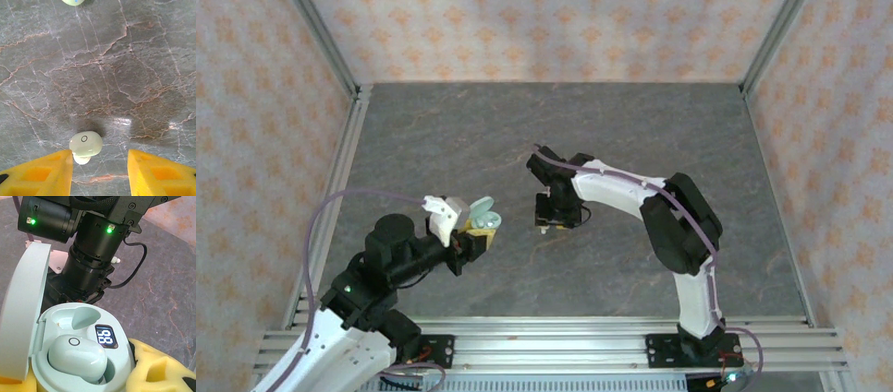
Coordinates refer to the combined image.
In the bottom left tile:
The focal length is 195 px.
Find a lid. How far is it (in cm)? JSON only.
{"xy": [21, 312], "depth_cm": 5.8}
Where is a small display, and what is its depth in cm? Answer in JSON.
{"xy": [105, 337], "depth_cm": 8.4}
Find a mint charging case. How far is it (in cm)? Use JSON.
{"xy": [71, 386], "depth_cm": 6.3}
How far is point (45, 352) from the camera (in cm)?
7.4
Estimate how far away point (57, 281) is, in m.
0.27
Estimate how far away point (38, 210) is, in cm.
20.3
